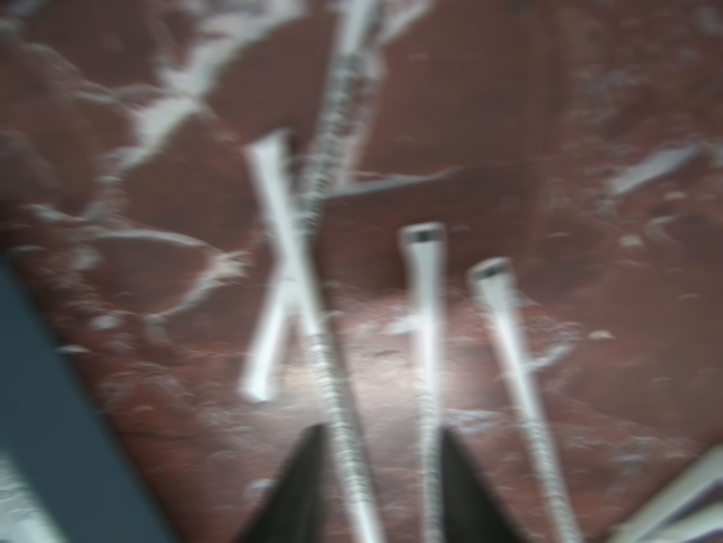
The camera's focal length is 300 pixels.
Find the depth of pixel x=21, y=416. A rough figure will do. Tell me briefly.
The camera is 15 cm from pixel x=21, y=416.
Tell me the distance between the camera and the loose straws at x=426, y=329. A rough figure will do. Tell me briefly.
Estimated at 14 cm.
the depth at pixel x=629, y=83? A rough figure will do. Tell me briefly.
It's 11 cm away.
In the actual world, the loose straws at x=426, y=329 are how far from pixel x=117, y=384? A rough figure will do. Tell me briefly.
That's roughly 17 cm.
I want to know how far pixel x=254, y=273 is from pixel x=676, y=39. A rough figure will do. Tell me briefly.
Close to 19 cm.
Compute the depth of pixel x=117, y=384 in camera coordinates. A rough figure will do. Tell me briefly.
It's roughly 17 cm from the lens.
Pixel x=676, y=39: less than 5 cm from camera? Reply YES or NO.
NO
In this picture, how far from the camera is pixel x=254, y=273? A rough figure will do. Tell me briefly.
Looks like 15 cm.
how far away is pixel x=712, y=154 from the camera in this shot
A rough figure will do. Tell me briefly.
Maybe 11 cm.
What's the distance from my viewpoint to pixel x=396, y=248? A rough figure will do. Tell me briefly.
Somewhere near 14 cm.
